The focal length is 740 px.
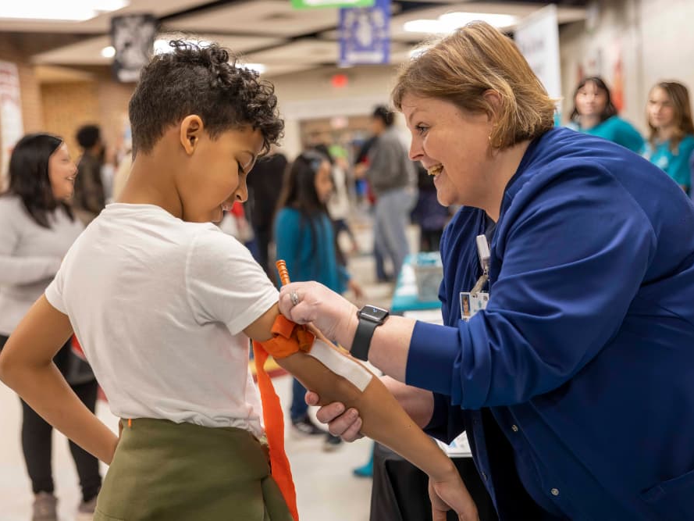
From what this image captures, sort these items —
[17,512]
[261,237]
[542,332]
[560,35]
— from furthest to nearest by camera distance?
[560,35], [261,237], [17,512], [542,332]

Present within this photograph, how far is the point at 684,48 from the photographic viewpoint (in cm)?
884

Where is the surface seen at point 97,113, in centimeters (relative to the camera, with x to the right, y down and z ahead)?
(-490, -289, 1459)

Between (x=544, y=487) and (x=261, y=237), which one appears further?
(x=261, y=237)

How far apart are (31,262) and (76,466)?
0.89 metres

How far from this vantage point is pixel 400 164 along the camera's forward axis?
7.94 m

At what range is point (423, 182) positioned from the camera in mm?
7585

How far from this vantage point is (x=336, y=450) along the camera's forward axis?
12.9 feet

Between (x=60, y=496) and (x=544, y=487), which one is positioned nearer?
(x=544, y=487)

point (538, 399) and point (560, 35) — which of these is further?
point (560, 35)

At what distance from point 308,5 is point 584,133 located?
5925 mm

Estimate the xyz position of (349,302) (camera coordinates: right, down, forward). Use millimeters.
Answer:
(4, 71, 1240)

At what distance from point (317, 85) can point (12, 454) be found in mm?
15593

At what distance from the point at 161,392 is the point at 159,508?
181mm

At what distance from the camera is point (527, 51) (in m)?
4.53

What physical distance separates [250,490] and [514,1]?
11.2m

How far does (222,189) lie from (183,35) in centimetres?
33

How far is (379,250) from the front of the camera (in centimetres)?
861

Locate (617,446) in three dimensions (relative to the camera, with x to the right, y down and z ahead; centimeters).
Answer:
(44, 30, 119)

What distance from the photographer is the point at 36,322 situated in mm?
1327

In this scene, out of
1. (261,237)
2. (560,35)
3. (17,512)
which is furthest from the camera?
(560,35)

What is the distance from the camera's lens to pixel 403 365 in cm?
115

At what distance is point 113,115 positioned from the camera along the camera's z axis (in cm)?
1439
